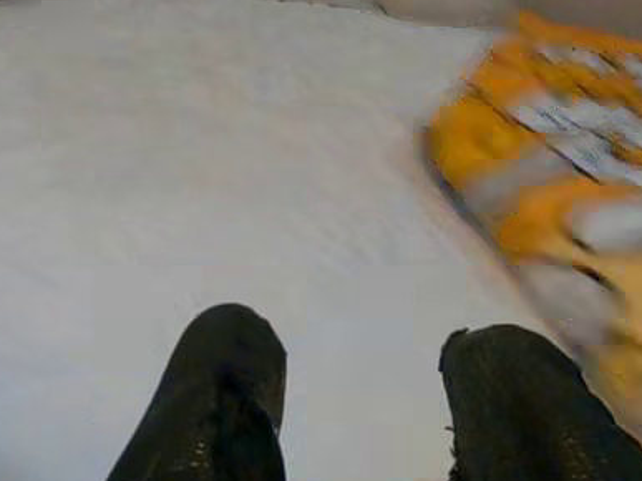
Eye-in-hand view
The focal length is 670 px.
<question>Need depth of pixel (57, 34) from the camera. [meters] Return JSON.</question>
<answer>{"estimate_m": 0.931}</answer>
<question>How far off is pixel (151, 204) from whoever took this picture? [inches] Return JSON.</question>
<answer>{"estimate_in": 21.2}</answer>
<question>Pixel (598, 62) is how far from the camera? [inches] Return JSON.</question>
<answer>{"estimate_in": 40.9}</answer>
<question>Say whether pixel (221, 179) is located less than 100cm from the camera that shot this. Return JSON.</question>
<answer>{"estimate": true}</answer>
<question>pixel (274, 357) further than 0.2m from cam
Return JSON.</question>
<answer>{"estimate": false}</answer>
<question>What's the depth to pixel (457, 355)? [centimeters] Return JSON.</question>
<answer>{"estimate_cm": 9.7}</answer>
